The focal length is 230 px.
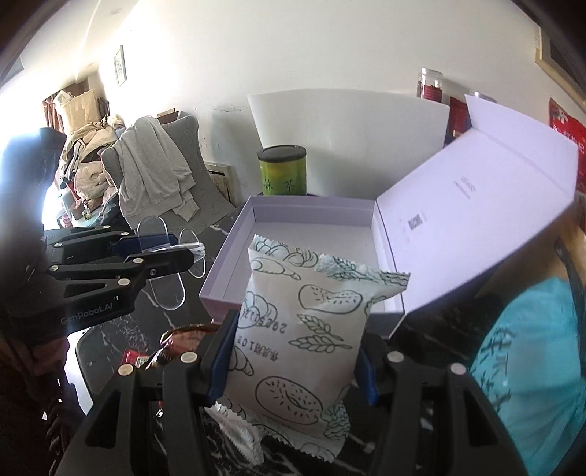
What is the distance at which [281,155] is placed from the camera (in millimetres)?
351

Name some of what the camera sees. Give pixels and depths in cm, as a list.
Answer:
- box (227, 264): 30.9 cm
- white bread packet (300, 322): 8.7 cm

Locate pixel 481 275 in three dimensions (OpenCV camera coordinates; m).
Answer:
(0.170, 0.019, 0.147)

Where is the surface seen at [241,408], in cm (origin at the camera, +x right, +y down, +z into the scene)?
(-2.2, 6.9, 8.2)

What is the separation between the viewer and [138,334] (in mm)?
255

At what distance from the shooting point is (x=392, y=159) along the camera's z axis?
1.066 ft

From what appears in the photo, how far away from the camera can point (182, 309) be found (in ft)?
0.949

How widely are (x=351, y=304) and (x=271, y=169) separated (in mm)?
318

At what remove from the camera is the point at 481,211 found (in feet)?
0.558

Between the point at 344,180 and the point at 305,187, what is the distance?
77 mm

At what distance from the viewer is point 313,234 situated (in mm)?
383

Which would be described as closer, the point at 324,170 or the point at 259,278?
the point at 259,278

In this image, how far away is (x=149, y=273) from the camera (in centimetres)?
12.8

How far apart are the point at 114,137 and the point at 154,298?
2.262 metres

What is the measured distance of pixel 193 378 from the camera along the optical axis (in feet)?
0.217

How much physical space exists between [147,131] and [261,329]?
0.966m

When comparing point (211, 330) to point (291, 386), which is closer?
point (291, 386)
